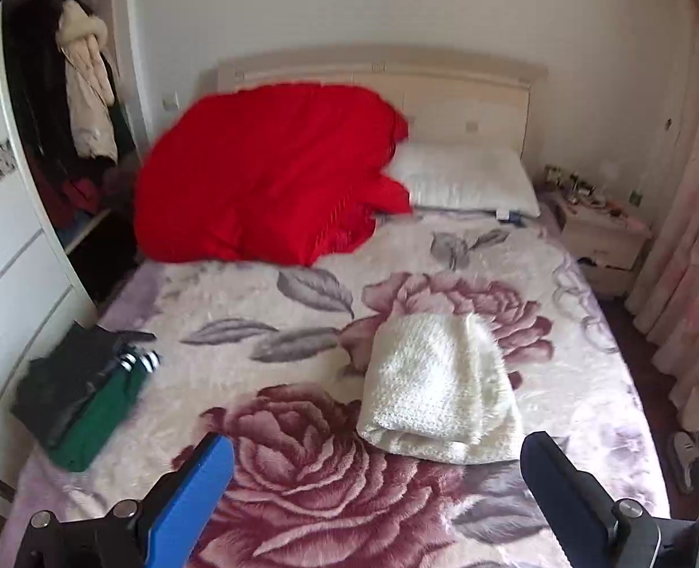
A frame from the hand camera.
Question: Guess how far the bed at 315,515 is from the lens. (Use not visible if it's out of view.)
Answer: 47.2 centimeters.

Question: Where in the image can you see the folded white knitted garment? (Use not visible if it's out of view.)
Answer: 438,389

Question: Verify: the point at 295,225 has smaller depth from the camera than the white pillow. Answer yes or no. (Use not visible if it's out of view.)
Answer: Yes.

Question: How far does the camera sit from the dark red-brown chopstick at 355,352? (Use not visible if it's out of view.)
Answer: not visible

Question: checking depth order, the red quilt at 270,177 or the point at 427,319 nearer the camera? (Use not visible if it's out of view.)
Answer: The point at 427,319.

